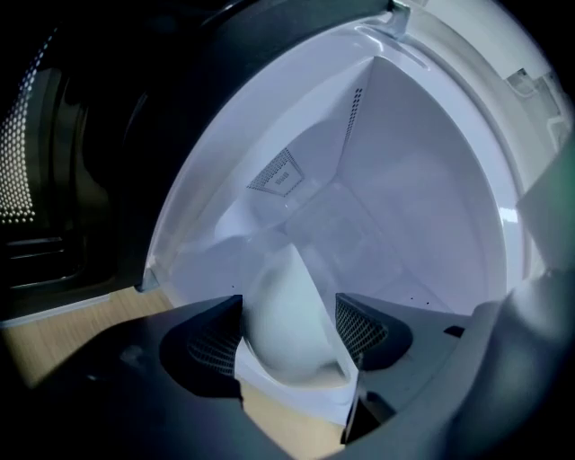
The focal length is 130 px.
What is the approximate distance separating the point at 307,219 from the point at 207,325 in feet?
0.868

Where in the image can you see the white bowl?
(287,314)

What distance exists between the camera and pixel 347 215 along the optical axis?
0.909ft

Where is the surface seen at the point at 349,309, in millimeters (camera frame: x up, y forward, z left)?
(-48, 69, -35)

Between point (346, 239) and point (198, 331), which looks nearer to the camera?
point (198, 331)

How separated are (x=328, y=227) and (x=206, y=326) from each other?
10.78 inches

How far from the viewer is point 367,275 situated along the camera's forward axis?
27.7 cm

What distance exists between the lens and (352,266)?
0.285m

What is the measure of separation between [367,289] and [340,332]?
255 millimetres

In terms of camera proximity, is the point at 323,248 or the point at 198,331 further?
the point at 323,248

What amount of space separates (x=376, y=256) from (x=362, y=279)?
0.063 m

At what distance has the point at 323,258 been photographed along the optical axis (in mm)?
297

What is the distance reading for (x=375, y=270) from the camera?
271 millimetres

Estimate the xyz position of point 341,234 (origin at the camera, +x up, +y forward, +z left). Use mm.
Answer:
(-13, 284, -114)

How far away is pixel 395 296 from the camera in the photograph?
0.234 meters

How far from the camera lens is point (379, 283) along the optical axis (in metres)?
0.266

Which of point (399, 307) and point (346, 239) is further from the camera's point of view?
point (346, 239)

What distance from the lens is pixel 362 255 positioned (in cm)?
27.8
